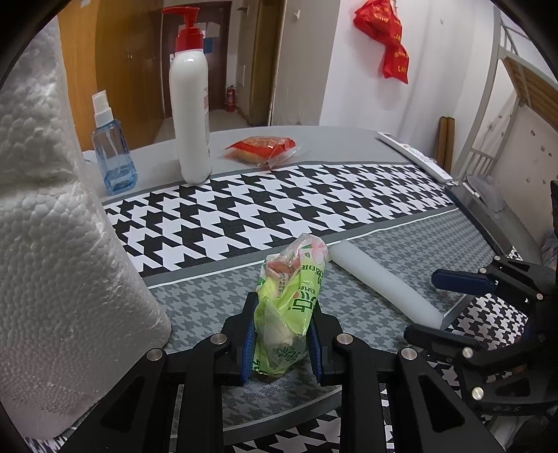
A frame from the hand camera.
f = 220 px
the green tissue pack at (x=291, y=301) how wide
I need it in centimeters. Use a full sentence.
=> The green tissue pack at (x=291, y=301) has a width of 2.6 cm.
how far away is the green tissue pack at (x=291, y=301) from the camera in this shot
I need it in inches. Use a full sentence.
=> The z-distance from the camera to the green tissue pack at (x=291, y=301) is 3.7 in.
